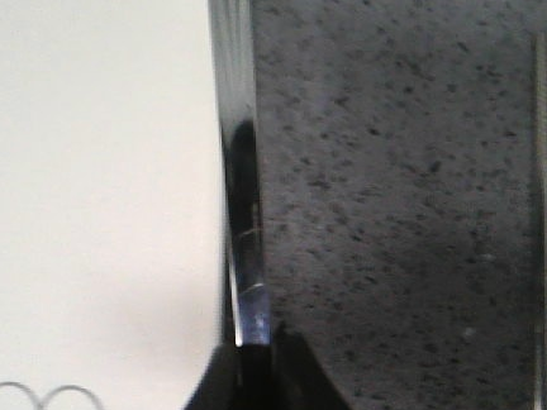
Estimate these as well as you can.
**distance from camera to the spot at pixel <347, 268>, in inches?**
About 7.9 in

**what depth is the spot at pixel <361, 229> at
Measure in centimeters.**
About 20.1 cm

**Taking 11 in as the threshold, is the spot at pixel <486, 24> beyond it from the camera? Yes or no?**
No

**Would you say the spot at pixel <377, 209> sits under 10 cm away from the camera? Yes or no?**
No

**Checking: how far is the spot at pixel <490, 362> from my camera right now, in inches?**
About 7.6 in

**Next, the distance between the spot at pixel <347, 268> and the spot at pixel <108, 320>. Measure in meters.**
About 0.081 m

